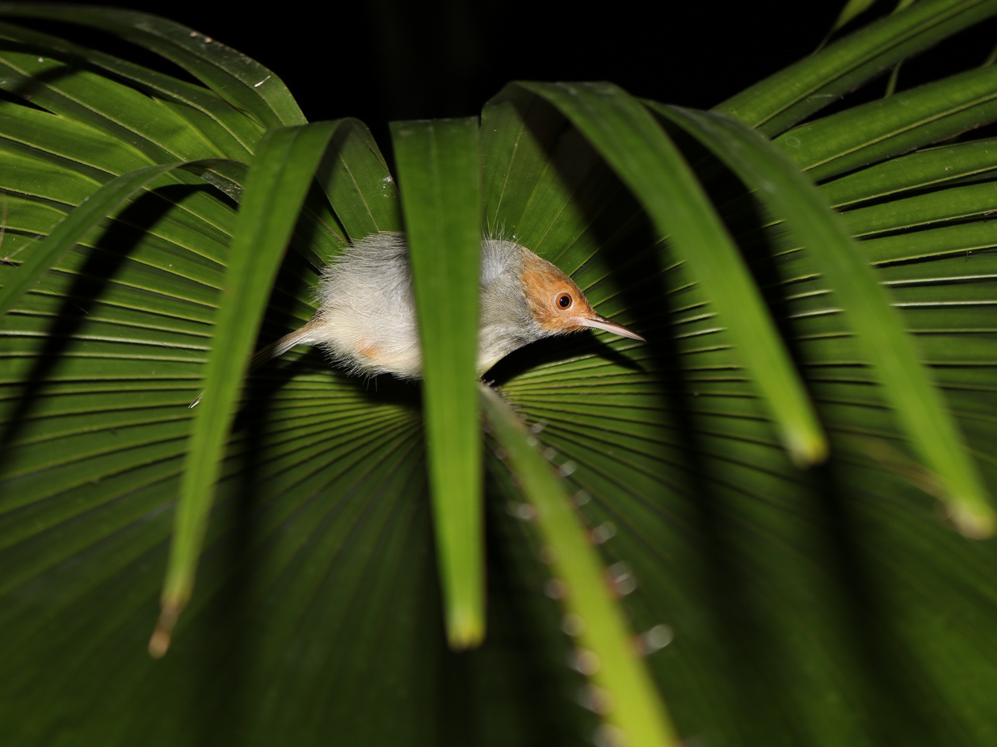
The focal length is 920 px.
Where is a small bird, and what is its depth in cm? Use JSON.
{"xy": [391, 323], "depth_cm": 21.4}
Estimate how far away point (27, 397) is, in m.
0.200
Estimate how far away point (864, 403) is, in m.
0.196
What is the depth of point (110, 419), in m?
0.207
